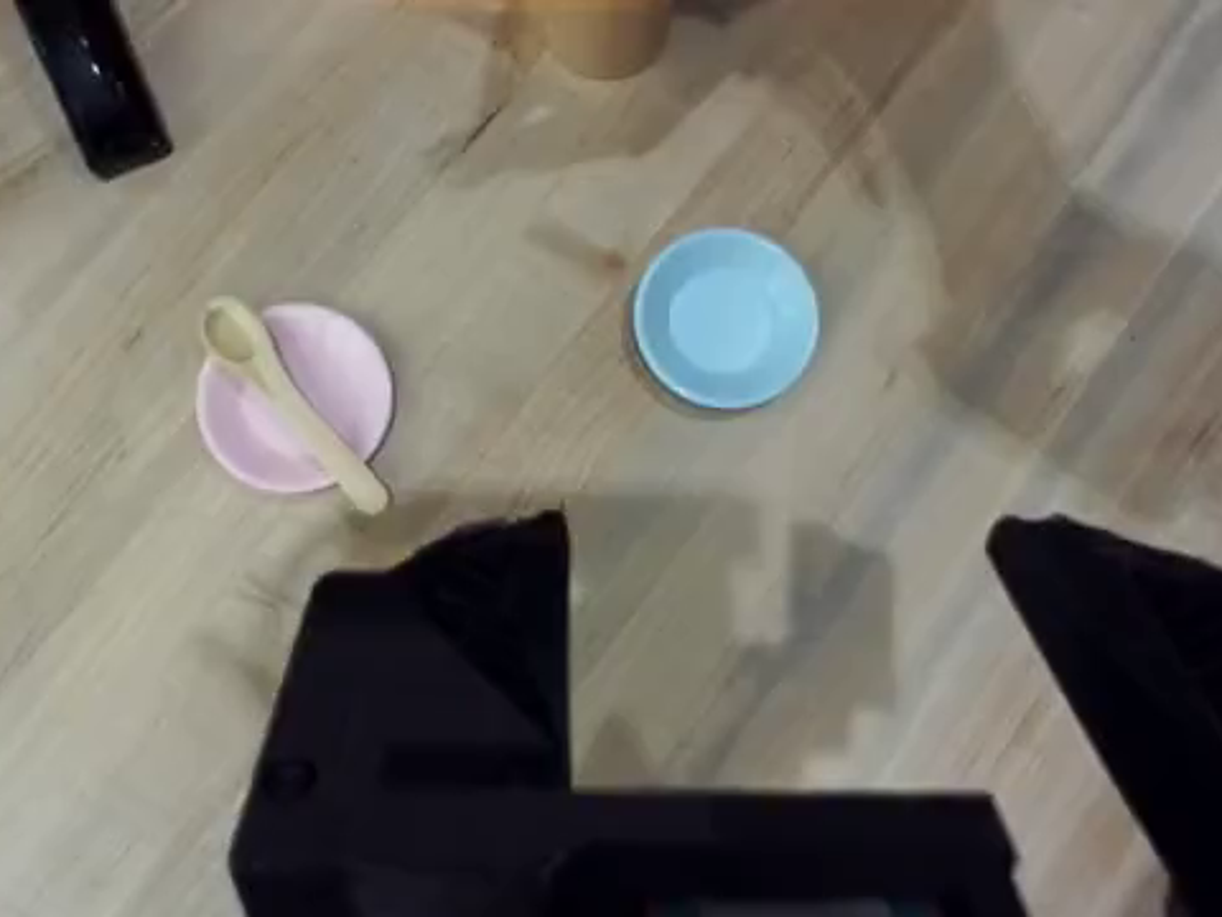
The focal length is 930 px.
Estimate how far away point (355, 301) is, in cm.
39.9
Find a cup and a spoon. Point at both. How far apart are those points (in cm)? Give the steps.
Cup: pixel (625, 49), depth ≈ 39.9 cm
Spoon: pixel (240, 347), depth ≈ 37.9 cm
Offset across the image ≈ 20.5 cm
Depth offset = 39.9 − 37.9 = 2.0 cm
Distance = √(offset across the image² + depth offset²) = √(20.5² + 2.0²) = 20.6 cm
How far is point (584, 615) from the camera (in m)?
0.384
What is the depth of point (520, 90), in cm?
41.7
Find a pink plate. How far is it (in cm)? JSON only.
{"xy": [337, 365], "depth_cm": 38.7}
